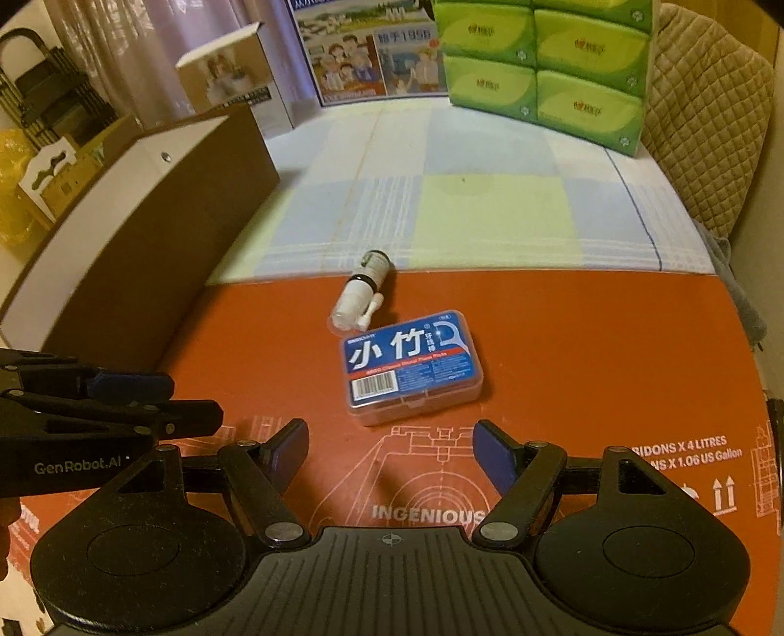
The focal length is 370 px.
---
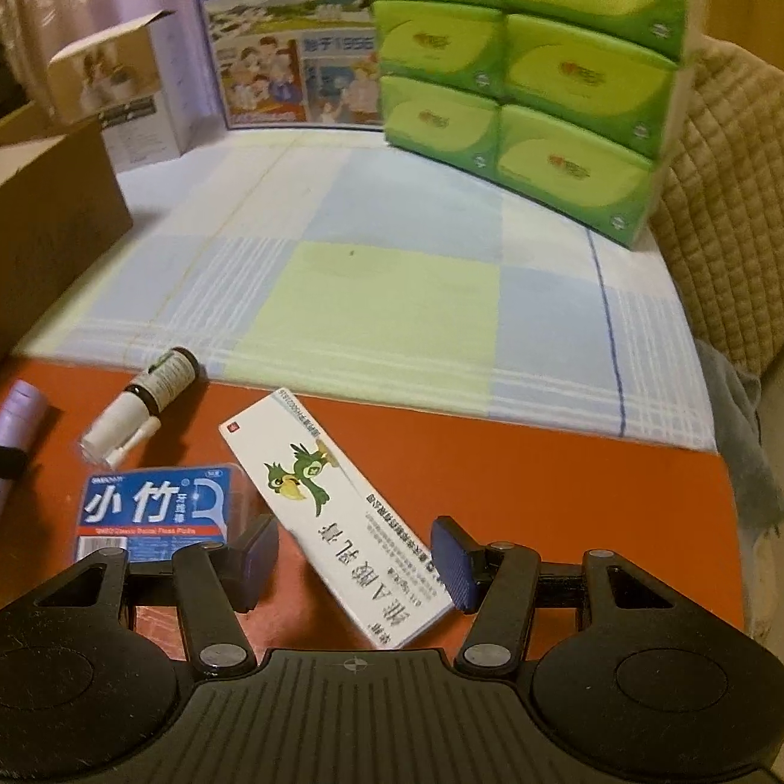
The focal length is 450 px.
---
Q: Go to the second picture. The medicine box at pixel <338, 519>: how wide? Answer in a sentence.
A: A grasp on the medicine box at pixel <338, 519> requires a jaw opening of about 38 millimeters.
